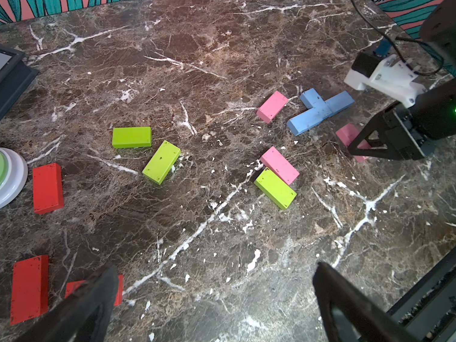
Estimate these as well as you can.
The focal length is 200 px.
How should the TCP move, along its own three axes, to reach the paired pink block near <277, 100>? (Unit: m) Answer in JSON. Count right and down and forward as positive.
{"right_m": 0.118, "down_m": -0.007, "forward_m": 0.325}
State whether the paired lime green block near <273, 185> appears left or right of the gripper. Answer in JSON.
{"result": "right"}
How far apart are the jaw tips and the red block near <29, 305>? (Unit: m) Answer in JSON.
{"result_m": 0.270}
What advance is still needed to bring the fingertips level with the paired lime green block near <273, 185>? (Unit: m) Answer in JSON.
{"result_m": 0.201}
